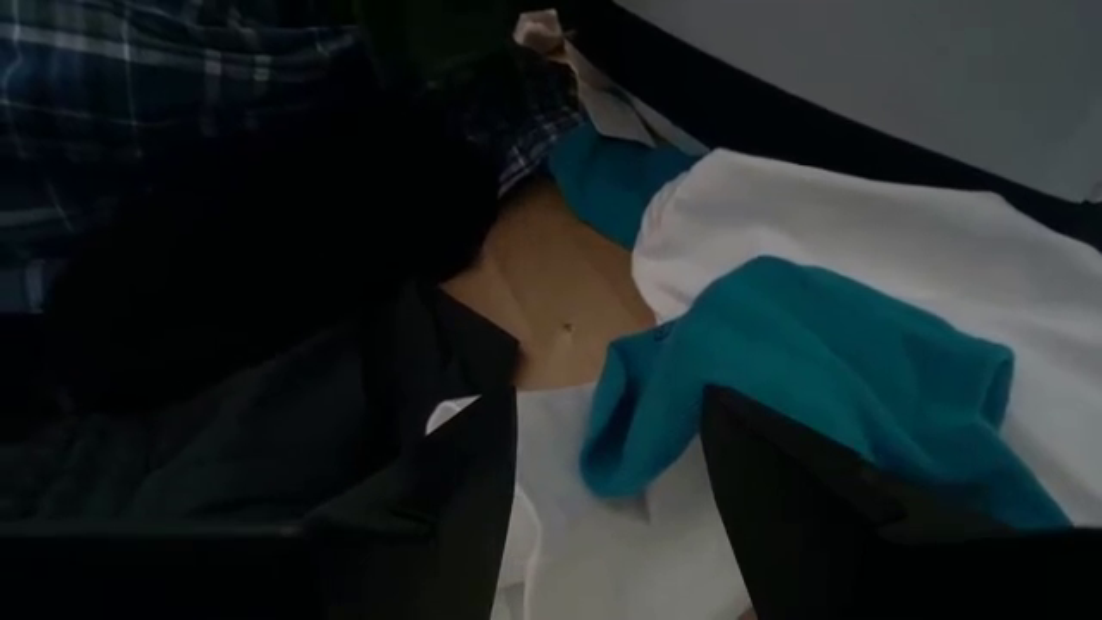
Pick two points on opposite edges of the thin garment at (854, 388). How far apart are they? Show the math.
True span ≈ 11.5 cm
Opposite edges: (604, 370), (1006, 400)
Apparent span = √((1006 − 604)² + (400 − 370)²) = 403 px
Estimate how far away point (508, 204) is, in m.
0.34
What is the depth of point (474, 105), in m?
0.33
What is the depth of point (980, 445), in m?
0.12
